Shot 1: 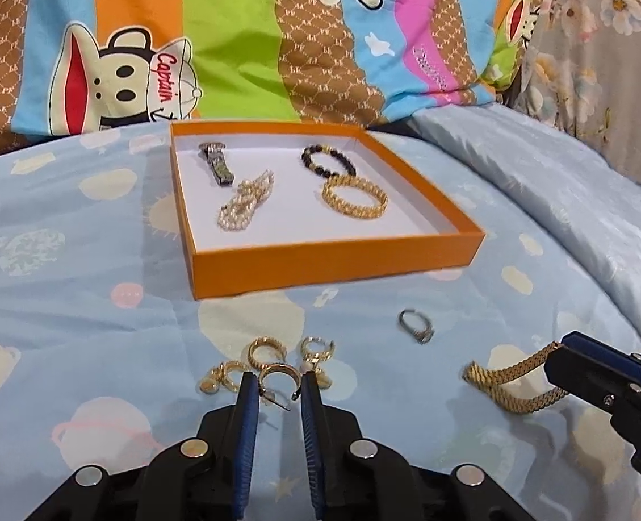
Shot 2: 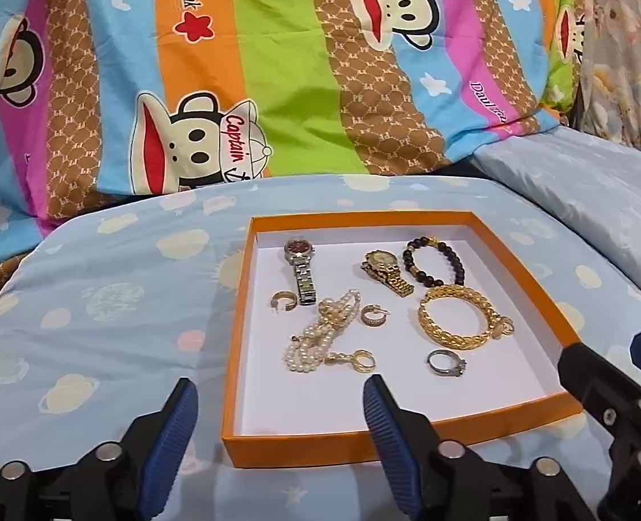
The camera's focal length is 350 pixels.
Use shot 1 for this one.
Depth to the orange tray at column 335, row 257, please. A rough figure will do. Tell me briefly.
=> Estimated at 19 cm.
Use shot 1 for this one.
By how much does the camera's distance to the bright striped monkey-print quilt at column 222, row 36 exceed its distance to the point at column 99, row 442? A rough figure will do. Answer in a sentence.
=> The bright striped monkey-print quilt at column 222, row 36 is farther by 31 cm.
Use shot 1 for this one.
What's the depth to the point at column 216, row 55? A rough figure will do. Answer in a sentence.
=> I'd say 43 cm.
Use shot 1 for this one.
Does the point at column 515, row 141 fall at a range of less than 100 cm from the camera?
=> yes
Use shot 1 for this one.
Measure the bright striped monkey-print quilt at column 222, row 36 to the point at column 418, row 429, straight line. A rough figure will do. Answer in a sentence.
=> I get 52 cm.
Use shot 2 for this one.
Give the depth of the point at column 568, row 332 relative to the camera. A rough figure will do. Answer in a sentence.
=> It's roughly 18 cm from the lens.
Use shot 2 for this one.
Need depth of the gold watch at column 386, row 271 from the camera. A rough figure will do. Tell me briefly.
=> 26 cm from the camera.
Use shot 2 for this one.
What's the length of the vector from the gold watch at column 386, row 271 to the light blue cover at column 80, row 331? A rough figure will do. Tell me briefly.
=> Roughly 24 cm in a straight line.
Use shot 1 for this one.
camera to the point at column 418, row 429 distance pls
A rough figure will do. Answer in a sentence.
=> The point at column 418, row 429 sits about 15 cm away.
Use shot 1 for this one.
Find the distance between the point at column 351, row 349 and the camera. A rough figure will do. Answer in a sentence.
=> It's 17 cm away.
